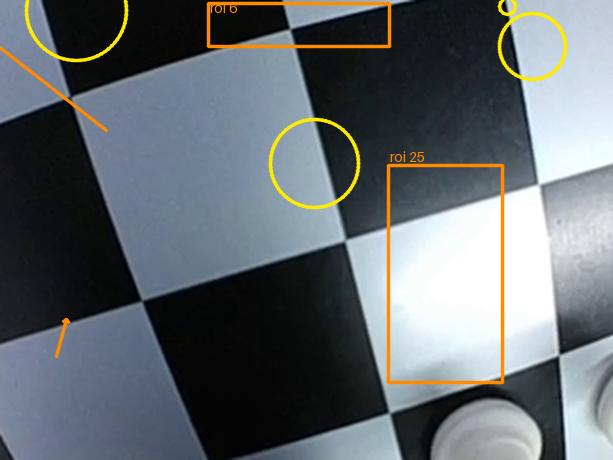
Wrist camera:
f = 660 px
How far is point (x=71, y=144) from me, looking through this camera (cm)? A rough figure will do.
Roughly 9 centimetres.

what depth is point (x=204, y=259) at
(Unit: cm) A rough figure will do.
Around 10 centimetres.

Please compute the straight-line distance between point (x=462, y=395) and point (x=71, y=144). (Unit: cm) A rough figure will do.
Estimated: 7 centimetres.

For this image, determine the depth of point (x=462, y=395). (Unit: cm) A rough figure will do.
I'd estimate 11 centimetres.

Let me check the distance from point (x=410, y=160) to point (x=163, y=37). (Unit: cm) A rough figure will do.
~4 centimetres

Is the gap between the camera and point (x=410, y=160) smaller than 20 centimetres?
yes

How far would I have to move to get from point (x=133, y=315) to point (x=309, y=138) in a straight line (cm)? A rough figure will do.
My estimate is 4 centimetres.

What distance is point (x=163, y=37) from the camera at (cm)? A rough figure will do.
Somewhere near 9 centimetres.

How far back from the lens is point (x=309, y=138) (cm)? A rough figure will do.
9 centimetres from the camera.

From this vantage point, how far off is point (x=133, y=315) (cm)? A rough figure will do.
Depth: 10 centimetres.

